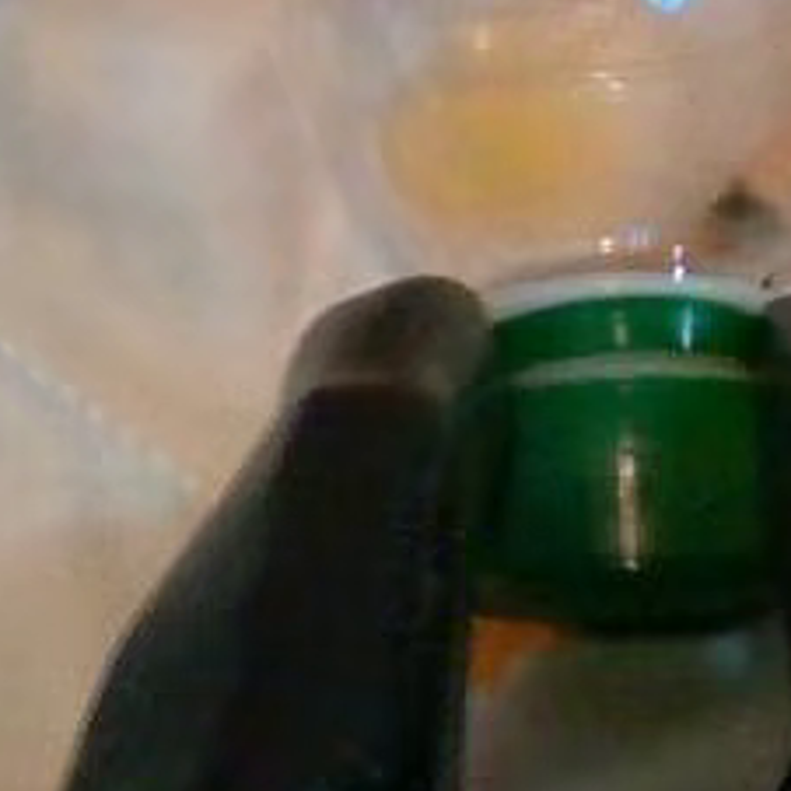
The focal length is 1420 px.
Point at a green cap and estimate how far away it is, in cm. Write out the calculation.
Location: (621, 523)
Edge pixels: (621, 281), (621, 628)
Size in the image = 628 - 281 = 347 px
Actual size: about 2.5 cm
Distance = focal length * actual size / size in the image = 1420 * 2.5 / 347 = 10.2 cm
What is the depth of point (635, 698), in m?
0.101
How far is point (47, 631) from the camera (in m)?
0.107
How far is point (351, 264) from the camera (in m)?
0.124
